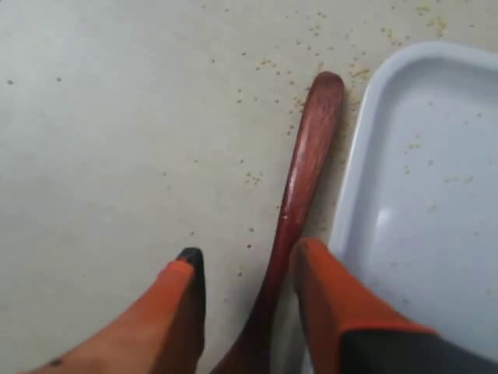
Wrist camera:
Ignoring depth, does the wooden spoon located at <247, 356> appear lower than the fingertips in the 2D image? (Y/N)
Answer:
Y.
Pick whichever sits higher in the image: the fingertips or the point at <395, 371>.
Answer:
The fingertips are higher in the image.
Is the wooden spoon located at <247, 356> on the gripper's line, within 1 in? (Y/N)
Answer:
N.
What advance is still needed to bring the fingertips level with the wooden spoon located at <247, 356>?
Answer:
It's 1.5 cm.
